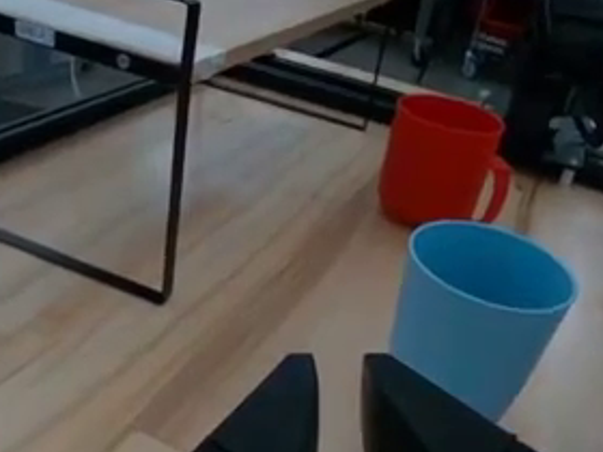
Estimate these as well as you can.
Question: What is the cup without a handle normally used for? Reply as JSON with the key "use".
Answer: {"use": "holding drinks"}

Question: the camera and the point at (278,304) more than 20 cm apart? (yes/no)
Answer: Yes

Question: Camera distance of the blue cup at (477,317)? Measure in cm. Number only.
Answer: 29.1

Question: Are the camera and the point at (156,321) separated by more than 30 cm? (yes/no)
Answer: Yes

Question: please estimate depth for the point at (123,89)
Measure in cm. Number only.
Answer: 69.9

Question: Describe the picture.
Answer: A blue cup and a red mug stand on a light wood-look surface, near a raised board on thin black metal legs, with dark gripper fingers at the bottom edge.

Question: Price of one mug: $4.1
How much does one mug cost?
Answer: One mug costs $4.1.

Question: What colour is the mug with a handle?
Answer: Bright red

